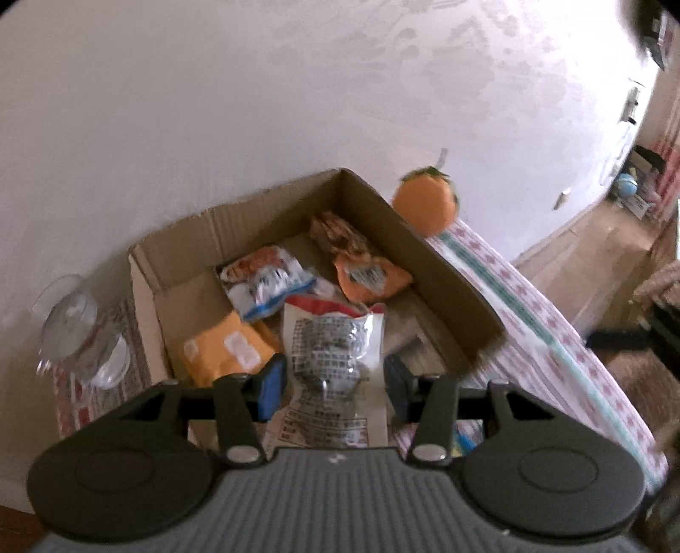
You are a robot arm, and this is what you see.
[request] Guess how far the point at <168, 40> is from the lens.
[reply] Approx. 16.2 centimeters.
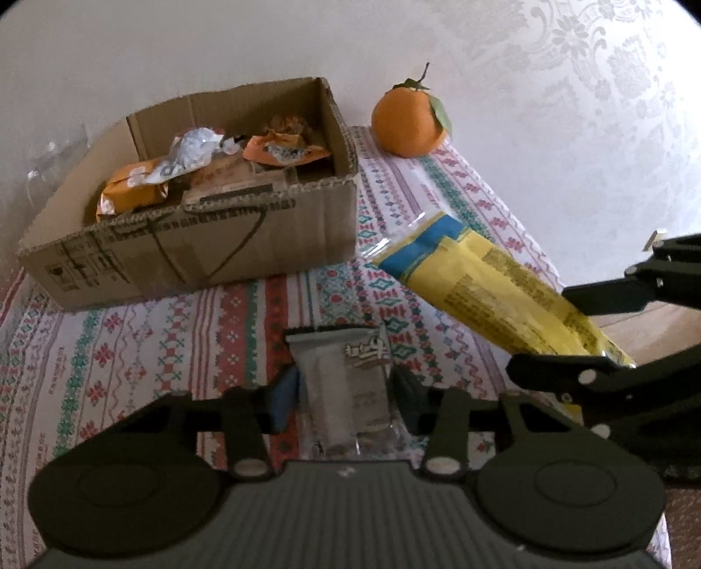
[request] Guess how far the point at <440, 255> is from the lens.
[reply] Approx. 15.8 centimeters.
